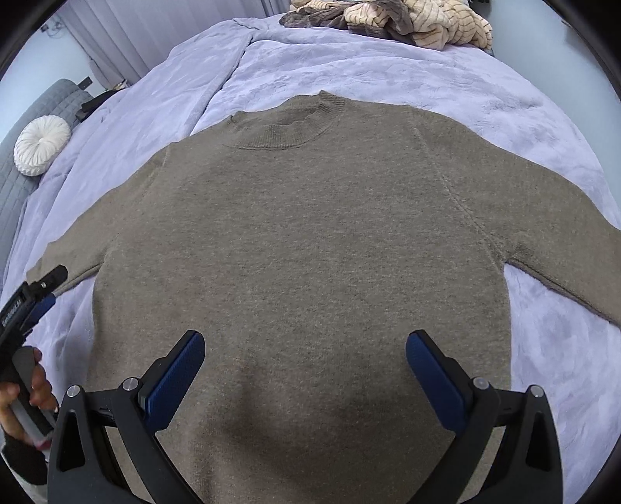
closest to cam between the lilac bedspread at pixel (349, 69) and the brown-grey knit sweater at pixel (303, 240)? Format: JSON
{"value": "brown-grey knit sweater"}

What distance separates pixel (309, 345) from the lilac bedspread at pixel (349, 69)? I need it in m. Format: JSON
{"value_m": 0.353}

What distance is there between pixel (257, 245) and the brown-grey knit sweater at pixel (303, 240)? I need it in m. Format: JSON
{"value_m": 0.037}

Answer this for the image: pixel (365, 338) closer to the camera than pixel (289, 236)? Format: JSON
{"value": true}

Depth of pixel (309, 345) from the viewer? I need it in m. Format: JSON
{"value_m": 0.149}

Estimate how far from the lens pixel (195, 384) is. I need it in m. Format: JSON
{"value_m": 0.151}

